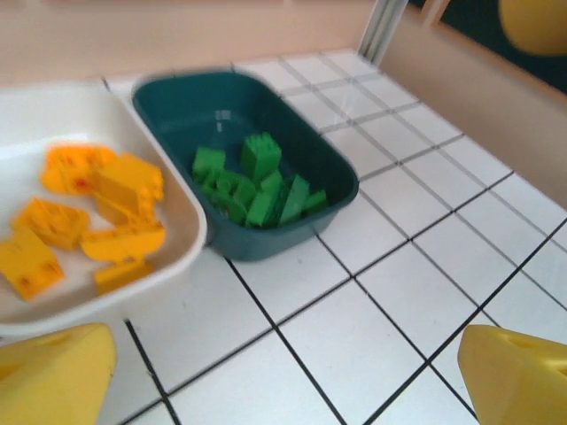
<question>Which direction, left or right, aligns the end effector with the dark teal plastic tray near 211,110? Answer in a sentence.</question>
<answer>To grasp the dark teal plastic tray near 211,110, the jaws have to slide left.</answer>
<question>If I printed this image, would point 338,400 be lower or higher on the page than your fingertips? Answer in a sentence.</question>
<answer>Point 338,400 is lower in the image.</answer>
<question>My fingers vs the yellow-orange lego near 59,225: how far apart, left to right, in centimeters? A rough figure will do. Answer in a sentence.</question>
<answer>To be in line with the yellow-orange lego near 59,225, the fingertips should slide 19 centimeters left.</answer>
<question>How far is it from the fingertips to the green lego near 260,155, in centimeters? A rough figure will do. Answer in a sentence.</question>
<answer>The green lego near 260,155 lies roughly 30 centimeters from the fingertips.</answer>
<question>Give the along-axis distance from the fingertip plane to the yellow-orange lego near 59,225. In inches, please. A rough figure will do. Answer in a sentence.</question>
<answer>Along the gripper's pointing direction, the yellow-orange lego near 59,225 lies ahead of the fingertips by 7 inches.</answer>
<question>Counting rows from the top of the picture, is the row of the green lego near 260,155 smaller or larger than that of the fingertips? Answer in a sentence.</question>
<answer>The row number is smaller for the green lego near 260,155.</answer>
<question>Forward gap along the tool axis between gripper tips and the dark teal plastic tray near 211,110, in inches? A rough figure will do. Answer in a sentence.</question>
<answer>Ignoring sideways offset, the dark teal plastic tray near 211,110 is ahead of the fingertips along the approach axis by 16 inches.</answer>
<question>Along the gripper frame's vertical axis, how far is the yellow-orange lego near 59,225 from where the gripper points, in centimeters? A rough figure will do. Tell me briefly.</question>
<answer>Go 6 centimeters down.</answer>
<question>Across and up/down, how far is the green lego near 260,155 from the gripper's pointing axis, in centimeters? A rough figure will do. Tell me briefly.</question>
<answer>Move 3 centimeters left and 4 centimeters down.</answer>
